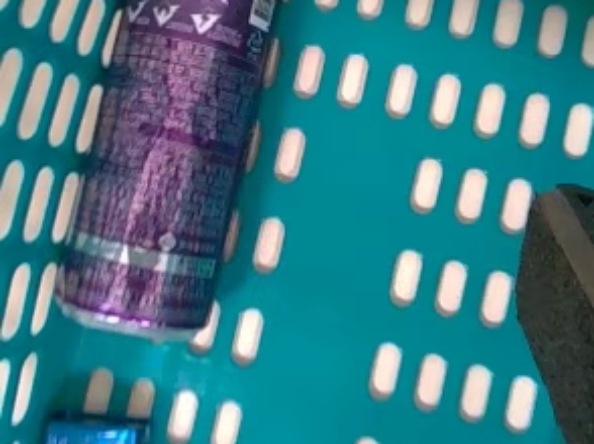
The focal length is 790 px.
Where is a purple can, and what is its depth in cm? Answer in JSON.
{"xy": [170, 114], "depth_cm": 26.9}
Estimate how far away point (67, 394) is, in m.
0.315
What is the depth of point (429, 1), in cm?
32.0
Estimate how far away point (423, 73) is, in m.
0.317
